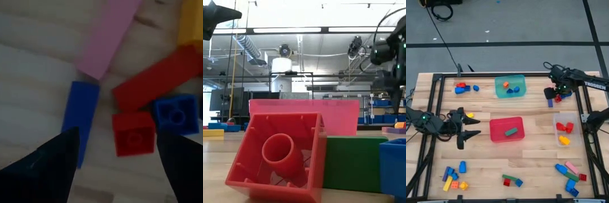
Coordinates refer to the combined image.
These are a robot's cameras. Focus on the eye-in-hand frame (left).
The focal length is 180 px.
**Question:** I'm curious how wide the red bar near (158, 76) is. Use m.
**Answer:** ~0.025 m.

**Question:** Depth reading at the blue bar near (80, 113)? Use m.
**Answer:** ~0.159 m.

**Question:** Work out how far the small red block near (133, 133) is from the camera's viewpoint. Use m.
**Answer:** ~0.151 m.

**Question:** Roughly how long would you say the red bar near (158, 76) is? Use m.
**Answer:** ~0.080 m.

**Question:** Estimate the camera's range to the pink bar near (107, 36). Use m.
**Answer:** ~0.149 m.

